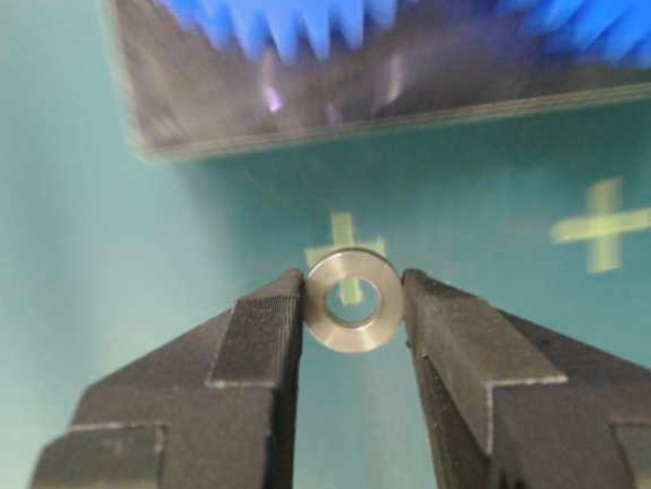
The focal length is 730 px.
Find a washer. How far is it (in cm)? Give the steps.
Position in the image: (347, 337)
Opposite edges: (353, 249), (353, 352)
Span in the image = 352 - 249 = 103 px
Actual span: about 2.2 cm
Distance = focal length * actual span / span in the image = 730 * 2.2 / 103 = 15.6 cm
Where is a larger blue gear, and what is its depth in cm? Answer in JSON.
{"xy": [252, 16], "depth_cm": 13.4}
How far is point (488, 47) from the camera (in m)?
0.17
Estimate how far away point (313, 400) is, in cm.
22.8
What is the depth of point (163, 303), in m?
0.22
